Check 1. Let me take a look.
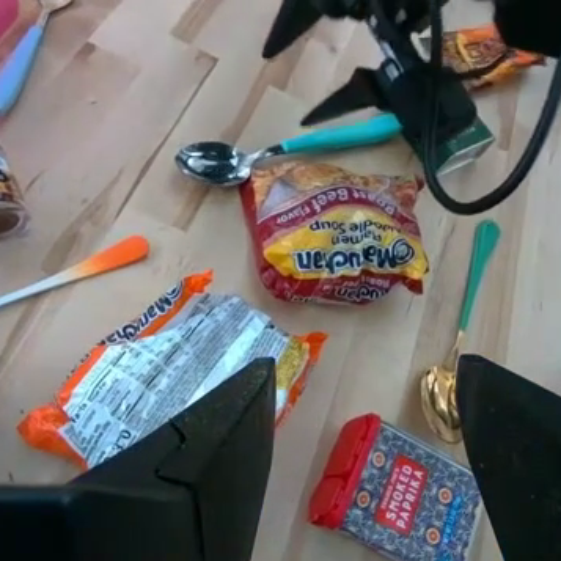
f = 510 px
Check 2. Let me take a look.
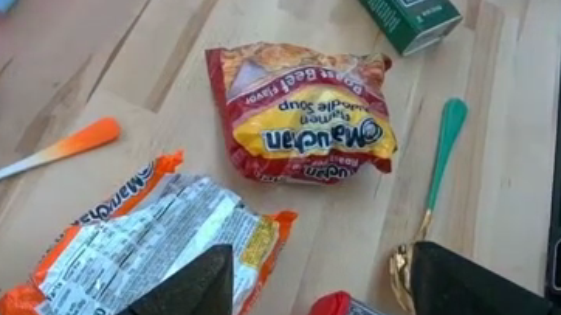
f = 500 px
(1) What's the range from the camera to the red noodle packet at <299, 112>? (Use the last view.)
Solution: Approximately 12.9 inches.
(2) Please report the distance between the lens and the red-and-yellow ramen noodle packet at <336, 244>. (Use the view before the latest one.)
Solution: I'd say 12.9 inches.
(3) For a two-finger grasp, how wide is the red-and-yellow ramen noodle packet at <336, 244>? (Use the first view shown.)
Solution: 4.6 inches, roughly.
